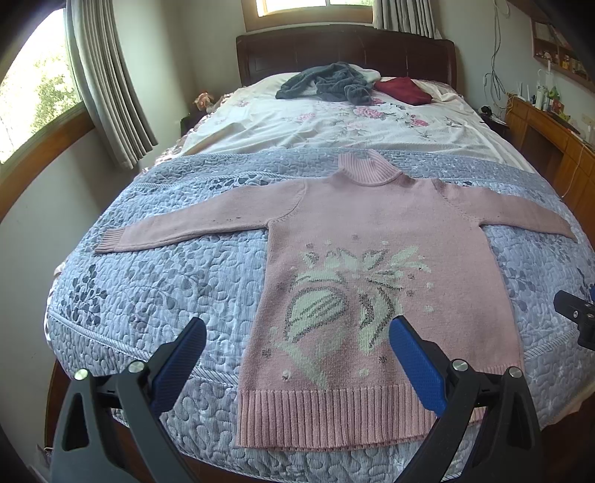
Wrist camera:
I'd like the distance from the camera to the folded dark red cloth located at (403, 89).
about 101.0 centimetres
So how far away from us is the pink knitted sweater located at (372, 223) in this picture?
about 43.0 centimetres
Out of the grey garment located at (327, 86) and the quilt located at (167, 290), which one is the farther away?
the grey garment
